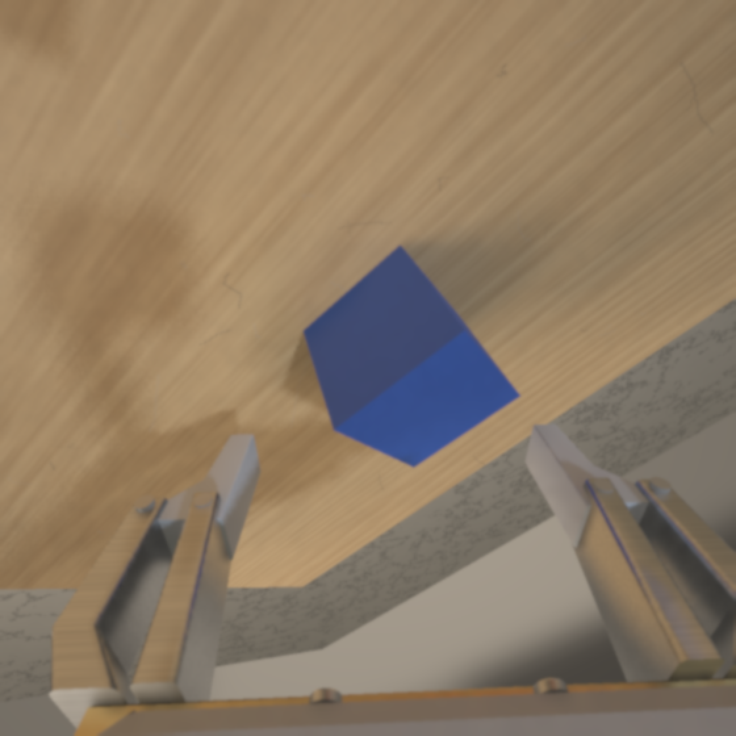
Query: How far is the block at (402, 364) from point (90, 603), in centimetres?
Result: Close to 8.5 cm.
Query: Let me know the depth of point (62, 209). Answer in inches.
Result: It's about 3.6 in away.
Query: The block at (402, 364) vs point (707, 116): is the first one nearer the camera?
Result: yes
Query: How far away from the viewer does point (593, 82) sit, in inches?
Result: 4.3 in from the camera.
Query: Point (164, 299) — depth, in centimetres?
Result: The depth is 11.4 cm.
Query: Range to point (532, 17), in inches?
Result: 3.7 in or so.
